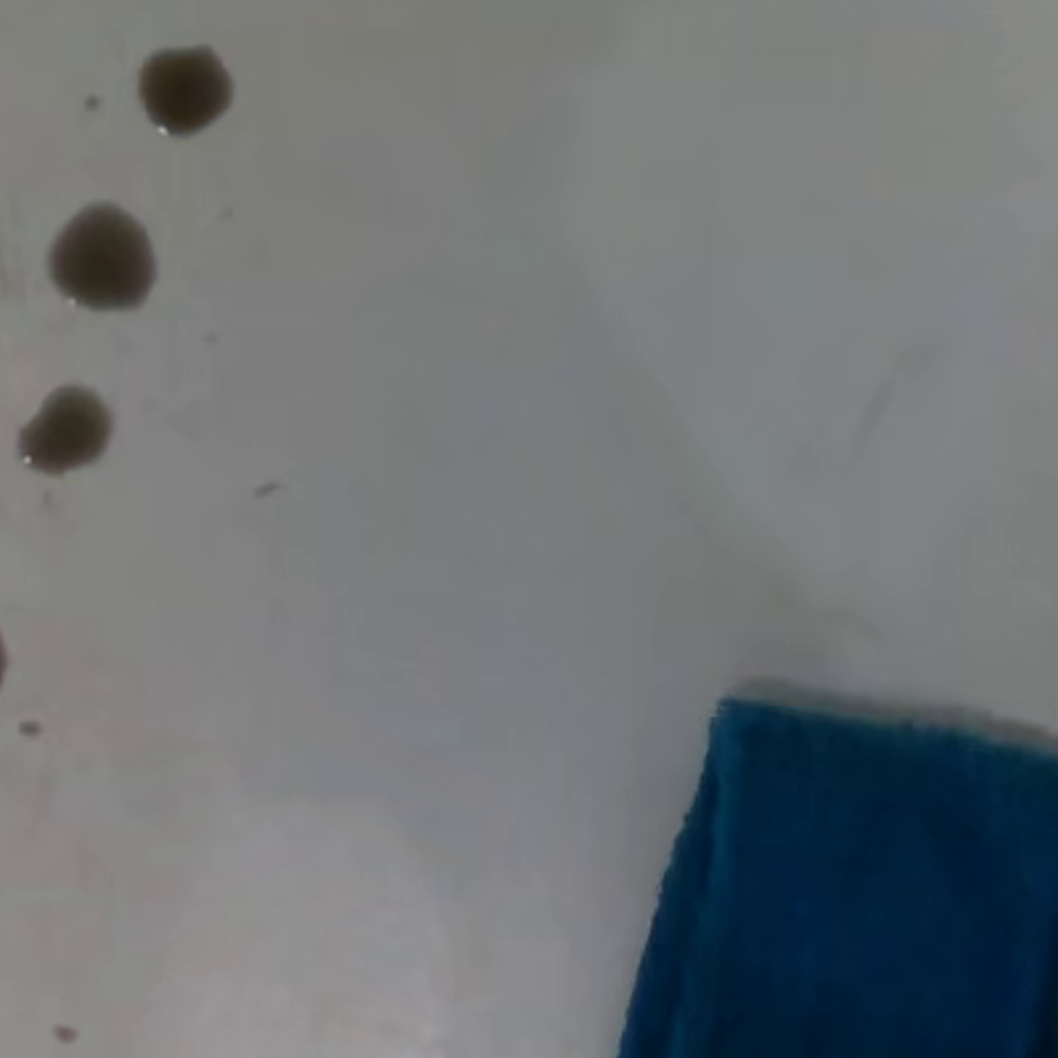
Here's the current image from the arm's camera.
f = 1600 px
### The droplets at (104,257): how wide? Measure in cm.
1.5 cm

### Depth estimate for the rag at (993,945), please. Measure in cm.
19.8 cm

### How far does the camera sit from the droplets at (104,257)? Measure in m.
0.218 m

